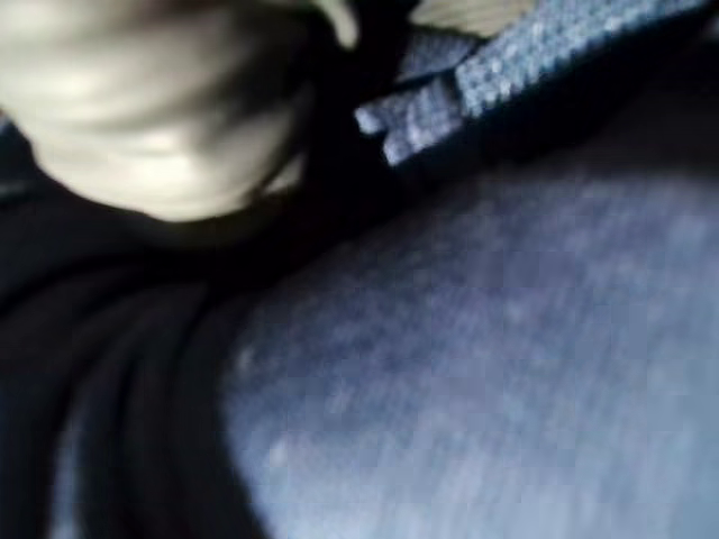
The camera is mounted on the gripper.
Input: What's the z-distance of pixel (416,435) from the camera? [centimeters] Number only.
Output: 5.4
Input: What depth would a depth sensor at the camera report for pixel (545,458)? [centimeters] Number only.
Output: 4.6
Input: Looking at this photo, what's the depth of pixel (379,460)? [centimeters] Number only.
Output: 5.3
